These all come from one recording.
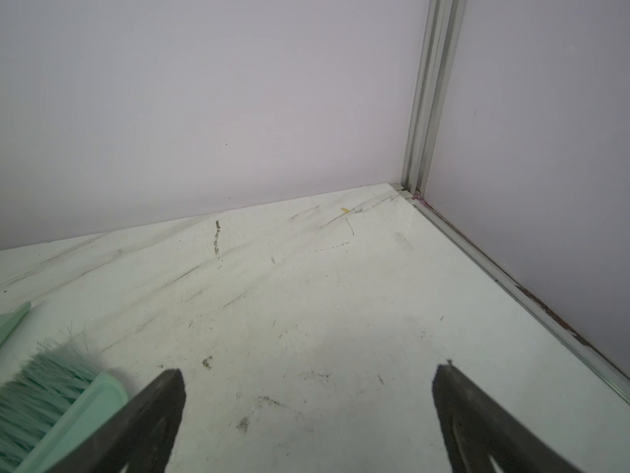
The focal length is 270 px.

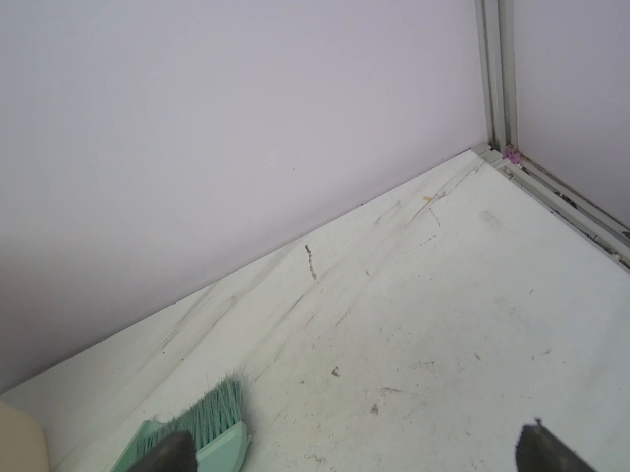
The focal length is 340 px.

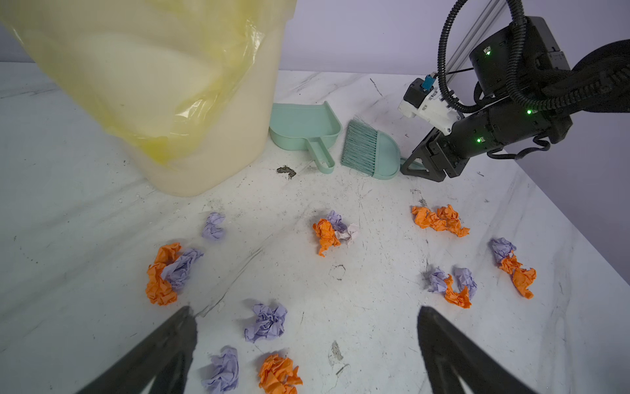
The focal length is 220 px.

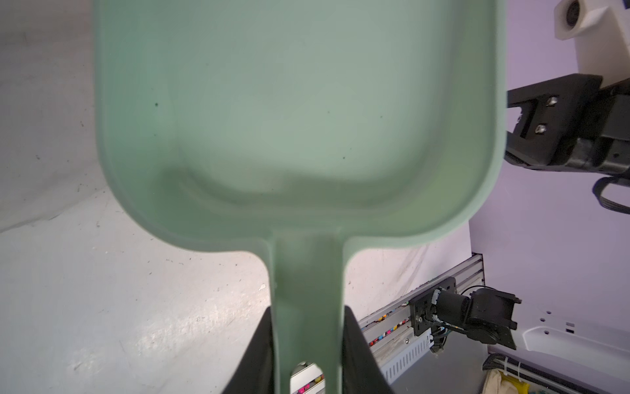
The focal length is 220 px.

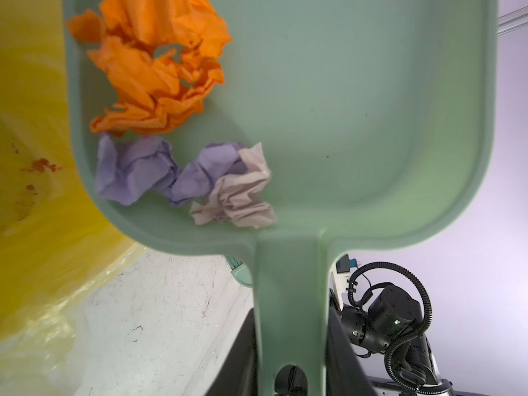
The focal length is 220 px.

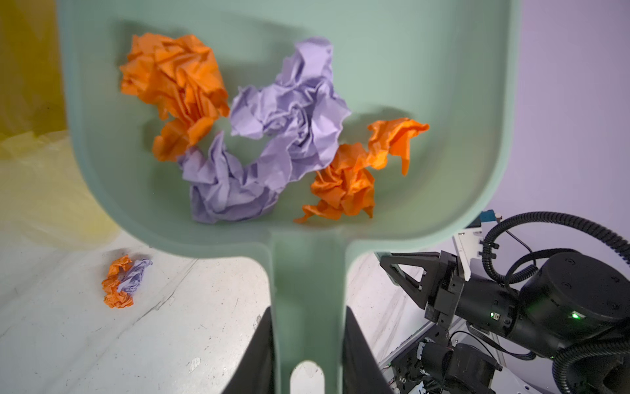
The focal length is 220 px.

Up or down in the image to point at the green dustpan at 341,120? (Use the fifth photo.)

Up

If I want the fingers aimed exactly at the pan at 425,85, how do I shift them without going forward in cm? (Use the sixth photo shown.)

5.1 centimeters to the right, then 8.4 centimeters up

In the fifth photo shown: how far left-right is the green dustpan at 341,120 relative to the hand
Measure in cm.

2.2 centimeters to the right

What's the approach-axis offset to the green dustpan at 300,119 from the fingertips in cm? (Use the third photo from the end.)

3.6 centimeters

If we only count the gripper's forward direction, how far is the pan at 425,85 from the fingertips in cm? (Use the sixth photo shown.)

4.3 centimeters

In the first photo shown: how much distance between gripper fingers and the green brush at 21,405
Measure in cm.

23.3 centimeters

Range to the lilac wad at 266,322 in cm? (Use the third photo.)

23.9 centimeters

